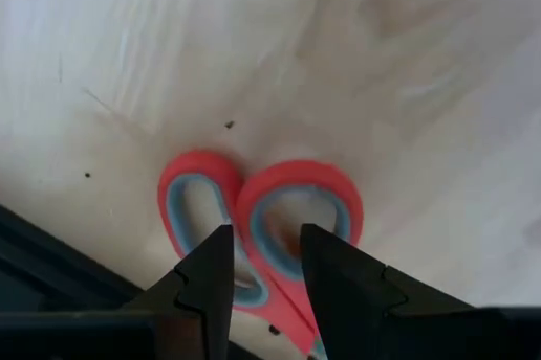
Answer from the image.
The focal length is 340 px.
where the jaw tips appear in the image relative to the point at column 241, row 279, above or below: above
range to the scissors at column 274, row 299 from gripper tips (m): 0.032
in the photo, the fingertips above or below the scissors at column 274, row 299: above
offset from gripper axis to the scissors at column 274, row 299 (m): right by 0.005 / down by 0.031
